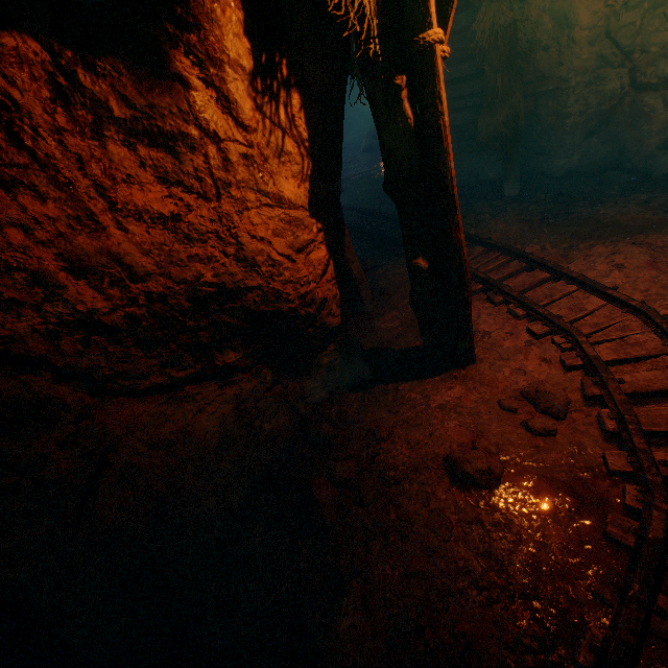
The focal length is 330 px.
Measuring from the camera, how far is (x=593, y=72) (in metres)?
5.29

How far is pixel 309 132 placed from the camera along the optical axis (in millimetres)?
2506

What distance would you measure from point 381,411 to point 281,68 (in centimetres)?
323

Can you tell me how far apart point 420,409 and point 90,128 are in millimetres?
3455

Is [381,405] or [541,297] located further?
[541,297]

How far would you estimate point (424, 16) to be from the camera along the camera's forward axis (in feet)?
6.74

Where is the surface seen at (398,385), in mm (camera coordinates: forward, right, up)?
(4062, 781, -628)

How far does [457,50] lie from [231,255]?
6.97 meters

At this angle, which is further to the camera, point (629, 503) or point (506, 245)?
point (506, 245)

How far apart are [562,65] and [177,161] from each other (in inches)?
261

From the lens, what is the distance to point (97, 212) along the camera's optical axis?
1.88 meters

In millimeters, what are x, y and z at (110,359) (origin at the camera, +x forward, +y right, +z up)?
(2254, -1511, -173)

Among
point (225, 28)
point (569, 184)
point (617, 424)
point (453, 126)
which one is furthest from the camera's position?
point (453, 126)

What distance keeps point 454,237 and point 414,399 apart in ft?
5.95

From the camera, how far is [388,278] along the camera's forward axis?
5609 mm

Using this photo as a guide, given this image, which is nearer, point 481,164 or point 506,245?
point 506,245

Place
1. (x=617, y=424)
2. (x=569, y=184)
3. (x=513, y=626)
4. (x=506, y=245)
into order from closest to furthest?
(x=513, y=626) < (x=617, y=424) < (x=506, y=245) < (x=569, y=184)

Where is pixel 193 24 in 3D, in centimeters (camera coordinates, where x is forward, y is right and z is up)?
(170, -71, 157)

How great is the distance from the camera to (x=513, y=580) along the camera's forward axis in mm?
2311

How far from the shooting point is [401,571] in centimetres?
253

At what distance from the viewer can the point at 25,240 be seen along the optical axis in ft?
5.65

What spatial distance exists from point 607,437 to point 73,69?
14.4ft

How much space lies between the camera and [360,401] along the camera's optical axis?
406 centimetres
